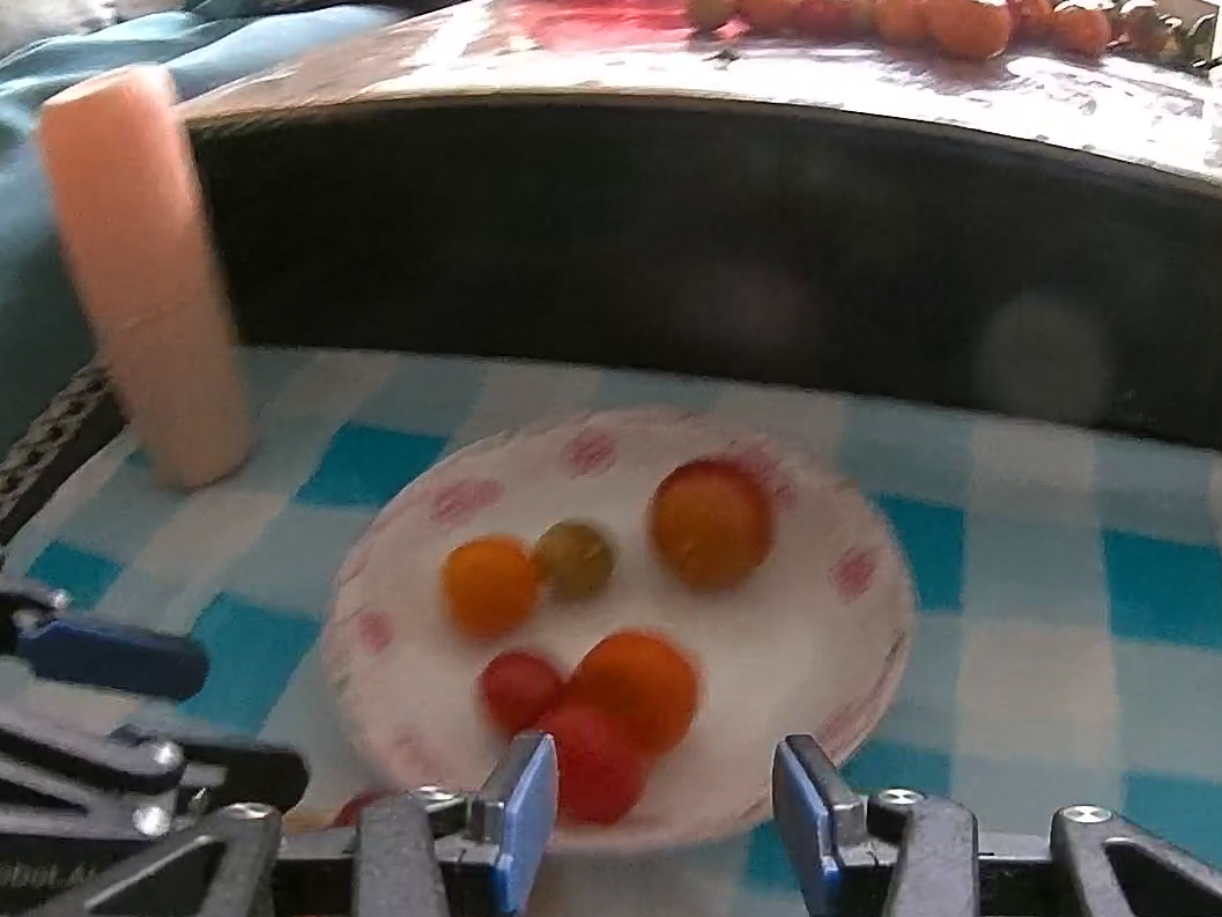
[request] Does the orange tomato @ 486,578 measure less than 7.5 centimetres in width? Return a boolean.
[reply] true
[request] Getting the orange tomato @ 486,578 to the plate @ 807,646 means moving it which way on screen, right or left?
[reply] right
